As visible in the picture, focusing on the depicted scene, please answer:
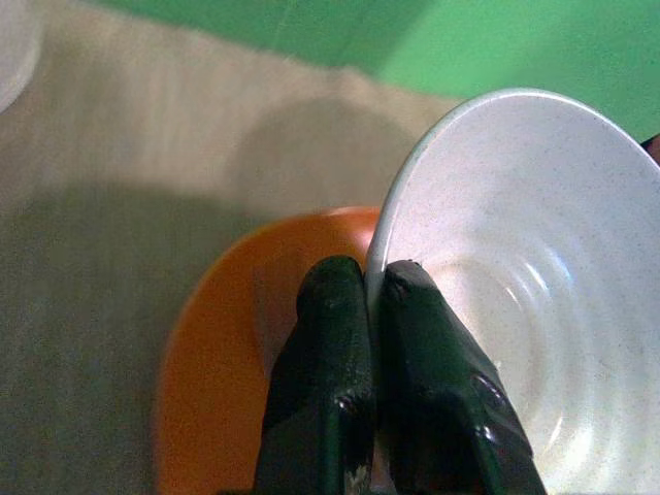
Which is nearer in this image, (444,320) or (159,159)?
(444,320)

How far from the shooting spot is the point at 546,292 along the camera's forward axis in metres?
0.167

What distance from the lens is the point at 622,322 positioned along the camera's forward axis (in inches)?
6.46

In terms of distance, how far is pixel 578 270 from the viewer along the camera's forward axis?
0.167 meters

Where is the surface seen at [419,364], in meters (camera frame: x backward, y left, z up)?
(-0.065, -0.013, -0.018)

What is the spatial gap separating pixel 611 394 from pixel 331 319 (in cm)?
14.6

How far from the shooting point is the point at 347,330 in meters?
0.066

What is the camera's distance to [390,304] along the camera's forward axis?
0.077 metres

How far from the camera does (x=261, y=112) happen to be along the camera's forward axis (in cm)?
24.2

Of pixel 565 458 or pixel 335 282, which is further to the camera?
pixel 565 458

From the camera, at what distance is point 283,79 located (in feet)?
0.845

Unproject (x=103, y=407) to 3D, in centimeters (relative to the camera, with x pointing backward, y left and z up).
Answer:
(-14.3, 7.9, -5.5)

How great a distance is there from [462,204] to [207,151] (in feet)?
0.433

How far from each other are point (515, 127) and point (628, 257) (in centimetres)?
7.5

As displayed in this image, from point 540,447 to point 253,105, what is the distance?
0.216 metres

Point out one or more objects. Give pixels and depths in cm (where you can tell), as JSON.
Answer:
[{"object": "plate", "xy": [222, 361]}, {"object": "bowl", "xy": [515, 288], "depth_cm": 16.6}]

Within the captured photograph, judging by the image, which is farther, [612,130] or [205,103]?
[205,103]

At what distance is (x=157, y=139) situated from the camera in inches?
7.91
